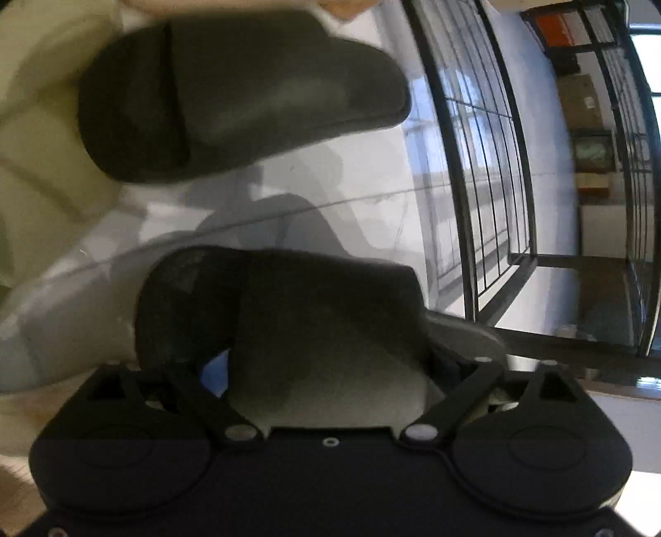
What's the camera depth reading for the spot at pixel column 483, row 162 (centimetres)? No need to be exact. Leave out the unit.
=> 49
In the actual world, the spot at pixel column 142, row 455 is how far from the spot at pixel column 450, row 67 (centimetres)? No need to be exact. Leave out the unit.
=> 59
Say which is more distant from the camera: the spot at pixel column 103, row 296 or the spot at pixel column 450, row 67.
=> spot at pixel column 450, row 67
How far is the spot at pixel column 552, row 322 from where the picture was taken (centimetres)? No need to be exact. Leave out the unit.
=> 103
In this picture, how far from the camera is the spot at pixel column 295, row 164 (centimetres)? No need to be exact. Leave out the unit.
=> 25
